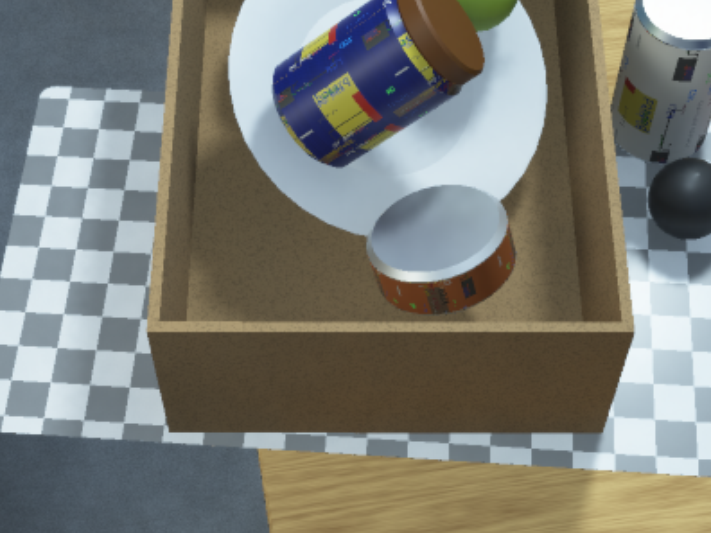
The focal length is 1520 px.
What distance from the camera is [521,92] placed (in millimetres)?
985

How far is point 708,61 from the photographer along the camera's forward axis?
0.930m

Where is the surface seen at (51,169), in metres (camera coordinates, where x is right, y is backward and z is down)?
(-0.204, -1.015, -0.065)

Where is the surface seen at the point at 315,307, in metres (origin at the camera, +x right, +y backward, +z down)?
(-0.025, -0.953, 0.026)

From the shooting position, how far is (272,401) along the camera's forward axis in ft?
2.870

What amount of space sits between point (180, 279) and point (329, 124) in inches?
5.11

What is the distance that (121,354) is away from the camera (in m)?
0.938

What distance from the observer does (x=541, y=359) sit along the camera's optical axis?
2.736 feet

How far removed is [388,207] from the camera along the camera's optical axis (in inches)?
37.51

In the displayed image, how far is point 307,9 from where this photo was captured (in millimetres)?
969

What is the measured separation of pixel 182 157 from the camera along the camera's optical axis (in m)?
0.927

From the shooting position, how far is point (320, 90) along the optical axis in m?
0.887

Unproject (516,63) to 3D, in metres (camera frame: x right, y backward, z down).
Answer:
(0.104, -0.988, -0.131)
